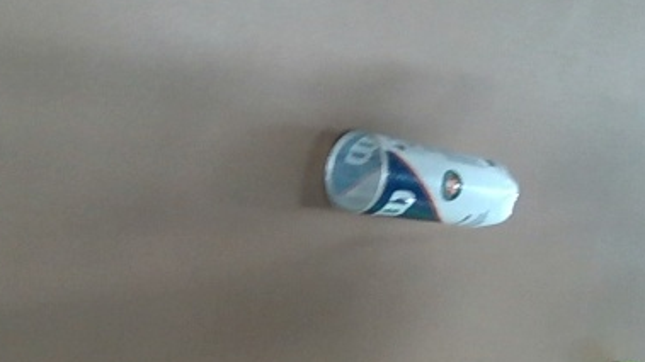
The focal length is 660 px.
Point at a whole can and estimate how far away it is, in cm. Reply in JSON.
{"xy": [421, 179], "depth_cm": 59.7}
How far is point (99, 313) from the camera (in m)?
0.538
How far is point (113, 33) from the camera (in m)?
0.477
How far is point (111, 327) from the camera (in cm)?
54.7
